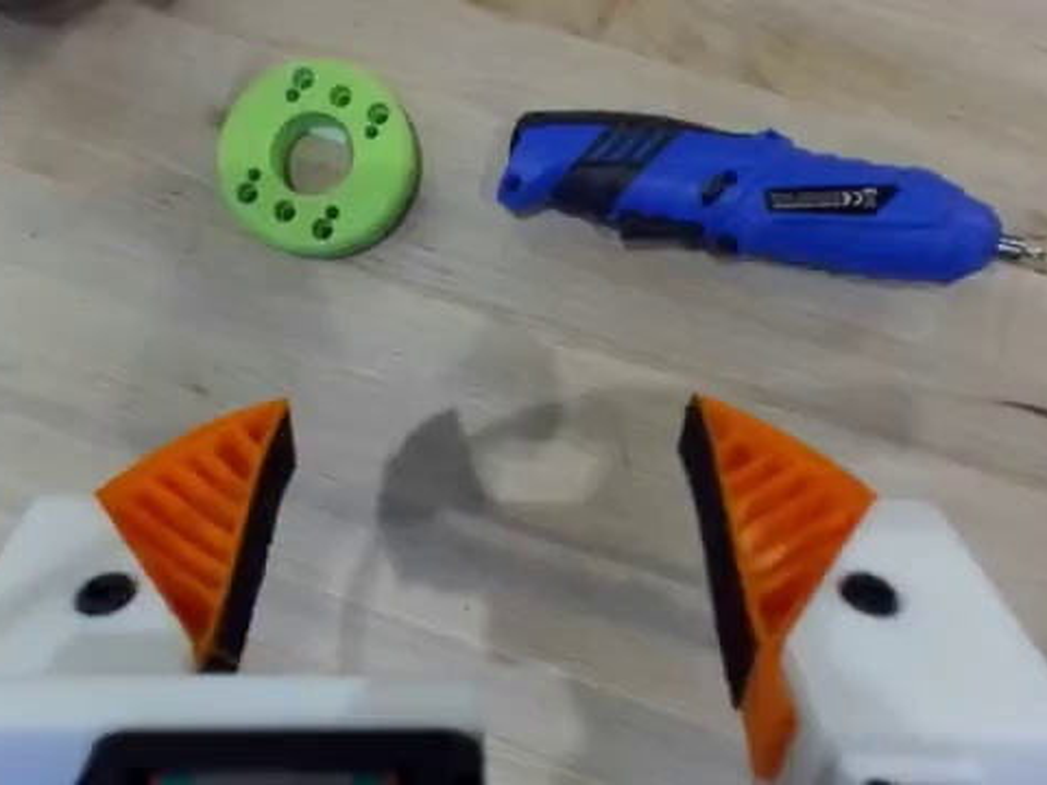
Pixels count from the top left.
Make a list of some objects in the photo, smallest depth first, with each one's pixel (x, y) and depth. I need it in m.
blue electric screwdriver: [644, 177]; 0.331 m
green plastic ring: [280, 105]; 0.359 m

